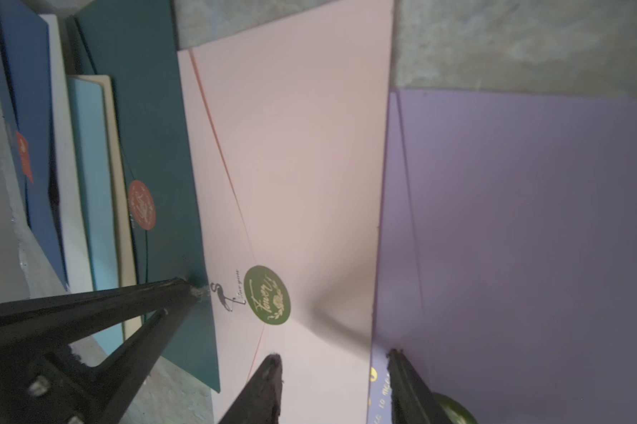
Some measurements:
Q: Based on the wrist camera image, which vertical direction must the end effector shift to point directly at the lilac envelope @ (542, 242)? Tell me briefly. Answer: Direction: up.
Figure out whether the lilac envelope @ (542, 242) lies left or right of the hand. Tell me briefly. Answer: Right, judging by the image.
What depth does the camera see the lilac envelope @ (542, 242) at? [inches] Tell me briefly. Answer: Somewhere near 2.7 in.
